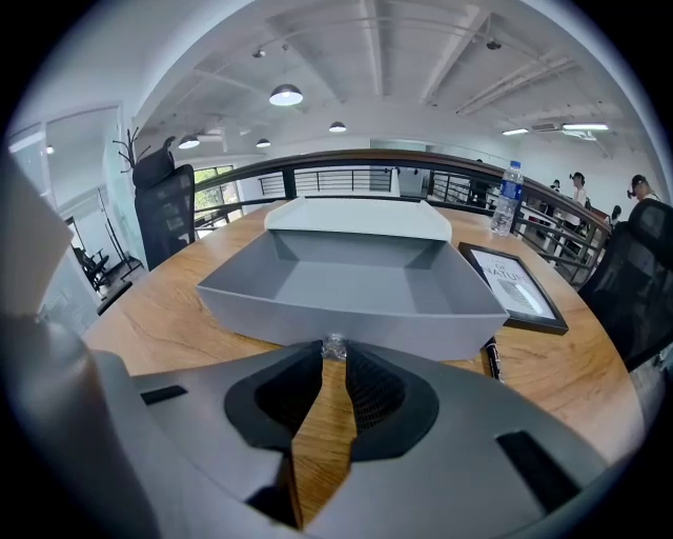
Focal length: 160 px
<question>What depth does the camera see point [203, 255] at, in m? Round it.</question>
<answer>0.30 metres</answer>
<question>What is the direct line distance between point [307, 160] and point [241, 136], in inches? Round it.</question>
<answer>225 inches</answer>
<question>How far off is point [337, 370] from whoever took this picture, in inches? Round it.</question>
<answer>4 inches</answer>
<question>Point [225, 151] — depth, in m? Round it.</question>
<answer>3.59 metres</answer>
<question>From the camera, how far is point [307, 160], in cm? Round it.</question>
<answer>71 centimetres</answer>
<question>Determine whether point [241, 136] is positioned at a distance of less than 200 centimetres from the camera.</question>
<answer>no</answer>
